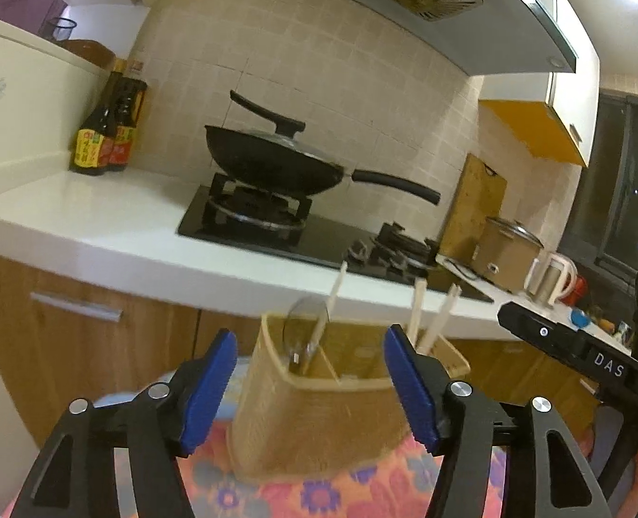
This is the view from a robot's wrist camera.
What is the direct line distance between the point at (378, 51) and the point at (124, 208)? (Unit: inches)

Approx. 35.6 in

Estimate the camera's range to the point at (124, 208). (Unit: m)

Approx. 0.387 m

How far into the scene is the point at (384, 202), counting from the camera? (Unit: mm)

Approx. 1027 mm

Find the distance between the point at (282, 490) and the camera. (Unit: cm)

Approx. 20.0 cm

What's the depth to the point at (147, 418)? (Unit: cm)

Approx. 6.0 cm

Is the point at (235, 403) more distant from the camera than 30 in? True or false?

False

